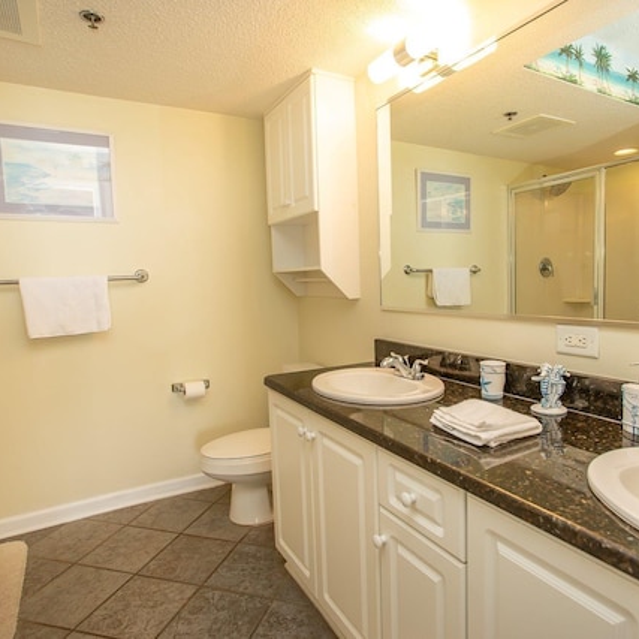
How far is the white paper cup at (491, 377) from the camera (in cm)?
143.6
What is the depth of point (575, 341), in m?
1.301
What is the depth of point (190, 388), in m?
2.617
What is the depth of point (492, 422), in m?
1.104
